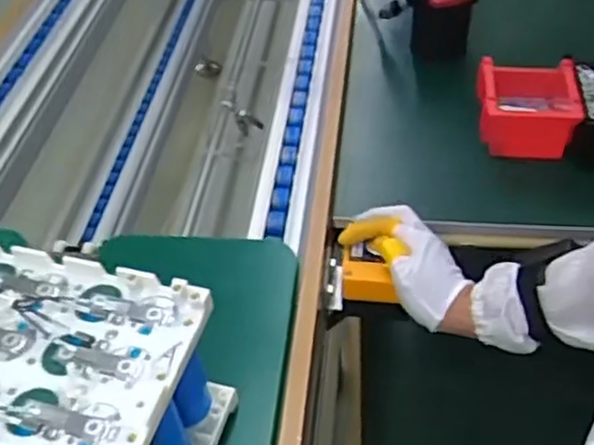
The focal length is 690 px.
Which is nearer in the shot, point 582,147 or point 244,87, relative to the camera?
point 582,147

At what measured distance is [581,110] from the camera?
2.577 ft

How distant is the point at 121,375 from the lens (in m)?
0.441

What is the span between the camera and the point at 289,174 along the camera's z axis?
0.852m

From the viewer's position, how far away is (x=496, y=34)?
1.125m

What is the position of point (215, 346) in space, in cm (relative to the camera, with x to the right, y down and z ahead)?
(-7.5, 11.5, 63.9)

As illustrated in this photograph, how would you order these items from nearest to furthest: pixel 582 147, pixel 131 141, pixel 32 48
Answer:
pixel 582 147 < pixel 32 48 < pixel 131 141

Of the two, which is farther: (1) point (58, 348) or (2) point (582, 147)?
(2) point (582, 147)

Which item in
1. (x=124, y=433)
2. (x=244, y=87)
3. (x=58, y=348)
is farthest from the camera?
(x=244, y=87)

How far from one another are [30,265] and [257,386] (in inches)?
8.71

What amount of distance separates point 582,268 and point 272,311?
28.3cm

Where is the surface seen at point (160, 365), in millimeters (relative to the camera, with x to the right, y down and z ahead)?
(-88, 92, 445)

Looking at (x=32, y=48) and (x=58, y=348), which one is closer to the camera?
(x=58, y=348)

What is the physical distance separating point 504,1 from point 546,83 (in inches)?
10.83

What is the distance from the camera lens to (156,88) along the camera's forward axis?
1879mm

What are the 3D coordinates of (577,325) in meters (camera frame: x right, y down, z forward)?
(0.236, 0.087, 0.569)

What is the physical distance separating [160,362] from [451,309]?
314 mm

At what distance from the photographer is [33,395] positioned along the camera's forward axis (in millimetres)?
435

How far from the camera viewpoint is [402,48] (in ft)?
3.805

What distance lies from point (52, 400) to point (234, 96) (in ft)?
5.044

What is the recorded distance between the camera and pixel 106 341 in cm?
45.9

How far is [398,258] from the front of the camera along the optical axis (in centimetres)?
65.8

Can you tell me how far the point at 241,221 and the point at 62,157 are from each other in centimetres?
52.2
